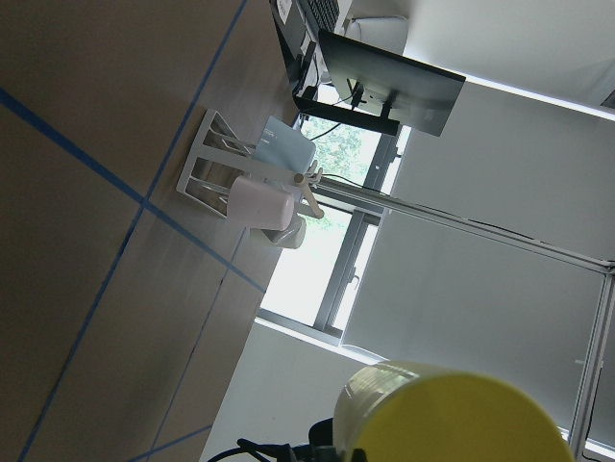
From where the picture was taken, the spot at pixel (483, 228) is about 4.3ft away.
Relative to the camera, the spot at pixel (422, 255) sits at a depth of 8.3ft.
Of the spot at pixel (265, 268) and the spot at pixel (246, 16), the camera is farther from the spot at pixel (265, 268).
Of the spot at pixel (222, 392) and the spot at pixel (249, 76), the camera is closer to the spot at pixel (249, 76).
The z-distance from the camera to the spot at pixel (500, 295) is 8.0ft.
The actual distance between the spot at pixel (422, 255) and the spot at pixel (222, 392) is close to 5.3ft.
